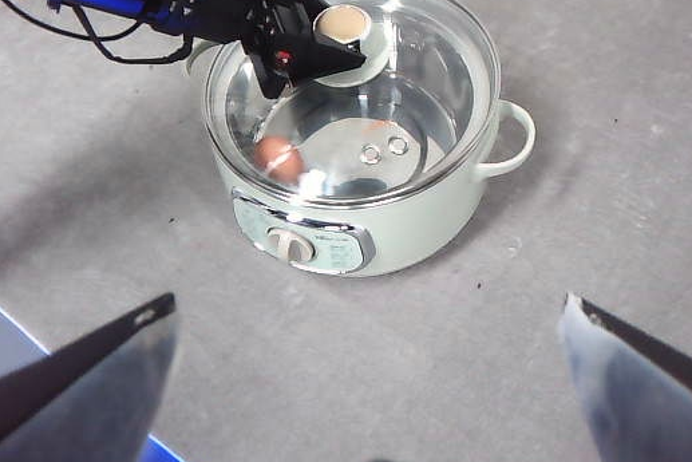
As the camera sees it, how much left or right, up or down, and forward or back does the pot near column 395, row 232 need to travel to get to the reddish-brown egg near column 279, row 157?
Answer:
Left by 0.102 m; up by 0.063 m; forward by 0.082 m
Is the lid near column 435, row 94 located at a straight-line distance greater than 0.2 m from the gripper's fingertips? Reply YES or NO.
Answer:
YES
